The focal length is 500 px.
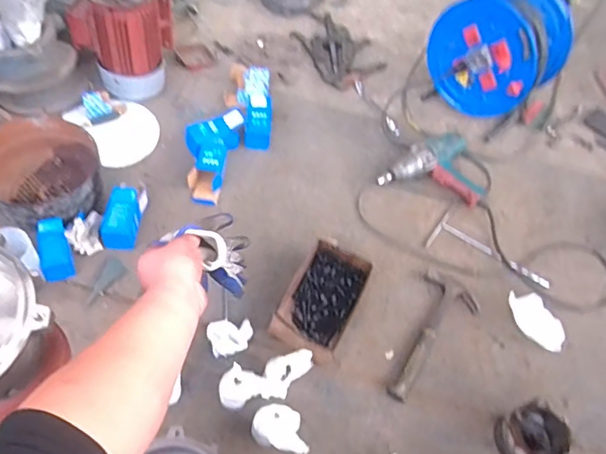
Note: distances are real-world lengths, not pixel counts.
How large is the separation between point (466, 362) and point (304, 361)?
35.8 cm

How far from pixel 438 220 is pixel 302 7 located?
0.933 metres

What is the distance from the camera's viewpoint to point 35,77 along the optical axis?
1.192m

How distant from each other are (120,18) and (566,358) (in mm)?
1229

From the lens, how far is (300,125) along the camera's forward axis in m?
1.392

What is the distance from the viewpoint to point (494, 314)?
1.085 m

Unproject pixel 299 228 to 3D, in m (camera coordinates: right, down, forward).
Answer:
(-0.009, 0.005, 1.170)

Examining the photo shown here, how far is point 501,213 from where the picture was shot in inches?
50.75

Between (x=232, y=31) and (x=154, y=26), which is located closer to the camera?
(x=154, y=26)

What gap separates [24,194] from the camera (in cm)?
111.7

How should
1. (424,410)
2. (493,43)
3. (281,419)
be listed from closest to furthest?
(281,419) < (424,410) < (493,43)

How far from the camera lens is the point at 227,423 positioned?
2.863 ft

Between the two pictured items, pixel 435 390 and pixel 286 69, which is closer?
pixel 435 390

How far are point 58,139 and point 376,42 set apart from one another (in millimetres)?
1069

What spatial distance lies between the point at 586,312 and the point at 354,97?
82.3 centimetres

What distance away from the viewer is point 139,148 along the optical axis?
1.274 metres

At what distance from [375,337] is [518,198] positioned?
58.2 centimetres

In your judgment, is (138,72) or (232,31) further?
(232,31)

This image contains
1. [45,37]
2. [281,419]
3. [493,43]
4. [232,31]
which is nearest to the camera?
[281,419]

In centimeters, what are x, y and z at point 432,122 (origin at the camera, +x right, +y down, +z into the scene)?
(36.7, -29.6, 147.5)

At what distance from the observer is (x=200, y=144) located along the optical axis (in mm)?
1223

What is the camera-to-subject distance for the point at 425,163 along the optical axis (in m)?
1.275

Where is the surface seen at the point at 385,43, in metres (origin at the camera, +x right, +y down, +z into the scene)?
(0.265, -0.598, 1.702)
